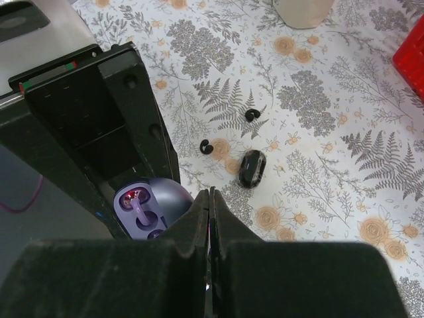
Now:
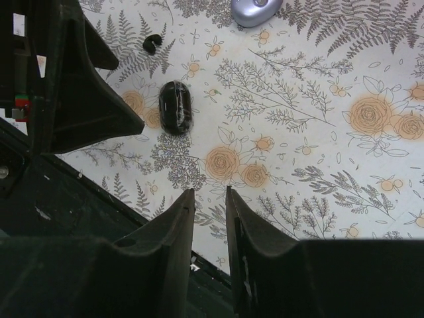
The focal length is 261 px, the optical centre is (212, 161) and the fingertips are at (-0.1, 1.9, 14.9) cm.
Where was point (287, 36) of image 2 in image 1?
[343, 155]
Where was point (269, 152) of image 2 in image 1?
[301, 225]
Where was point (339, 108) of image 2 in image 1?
[357, 218]
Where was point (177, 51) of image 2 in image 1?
[266, 128]
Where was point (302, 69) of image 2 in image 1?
[344, 182]
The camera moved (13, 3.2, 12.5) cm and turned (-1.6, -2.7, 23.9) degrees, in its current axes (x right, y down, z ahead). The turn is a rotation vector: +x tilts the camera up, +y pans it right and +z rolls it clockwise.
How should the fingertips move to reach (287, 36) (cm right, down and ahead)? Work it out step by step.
Match in image 1: (343, 155)
Lens distortion: small
With the camera's turn undone = (343, 155) rotated by (1.6, 2.7, -23.9) degrees = (343, 91)
Shift in x = 343 - 287 = 56 px
Pixels from centre = 343 - 212 = 131 px
Depth = (focal length * move right - pixels from centre * move ahead) / shift = (261 * 13 - 131 * 12.5) / 56 = (3393 - 1637.5) / 56 = 1755.5 / 56 = 31.3 cm
Right of the camera ~ 9.1 cm
Down from the camera ~ -15.1 cm
From the fingertips = (right, down, depth) - fingertips = (9.1, -15.1, 31.3) - (-0.1, 1.9, 14.9) = (9.2, -17.0, 16.4) cm
Between the fingers? no
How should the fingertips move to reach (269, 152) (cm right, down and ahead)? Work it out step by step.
Match in image 1: (301, 225)
Lens distortion: small
With the camera's turn undone = (301, 225) rotated by (1.6, 2.7, -23.9) degrees = (331, 174)
Shift in x = 331 - 269 = 62 px
Pixels from centre = 331 - 212 = 119 px
Depth = (focal length * move right - pixels from centre * move ahead) / shift = (261 * 13 - 119 * 12.5) / 62 = (3393 - 1487.5) / 62 = 1905.5 / 62 = 30.7 cm
Right of the camera = (x - centre x) * depth / focal length = (269 - 212) * 30.7 / 261 = 6.7 cm
Down from the camera = (y - centre y) * depth / focal length = (152 - 161) * 30.7 / 261 = -1.1 cm
From the fingertips = (right, down, depth) - fingertips = (6.7, -1.1, 30.7) - (-0.1, 1.9, 14.9) = (6.8, -3.0, 15.8) cm
Between the fingers? no
